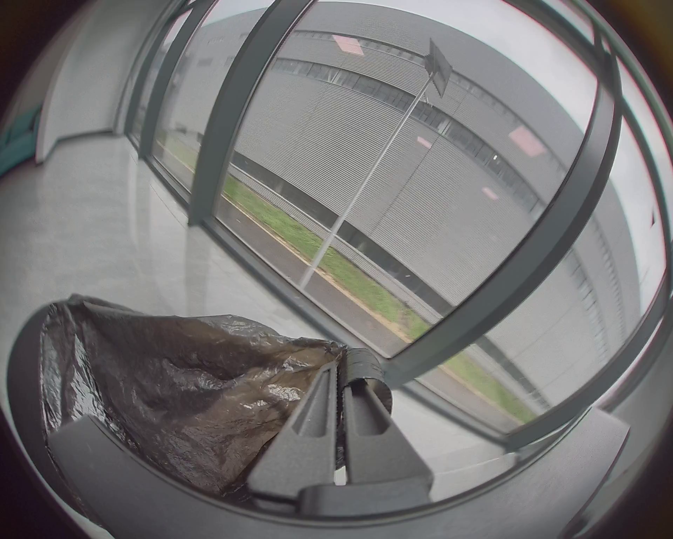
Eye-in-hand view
sensor-to-surface at (326, 180) distance ... 70.3 centimetres.
the surface at (340, 239) depth ... 77.1 centimetres.
the surface at (490, 228) z-depth ... 52.8 centimetres.
the surface at (480, 155) camera depth ... 46.1 centimetres.
which nearer the surface at (219, 306) or the surface at (465, 148) ... The surface at (465, 148).
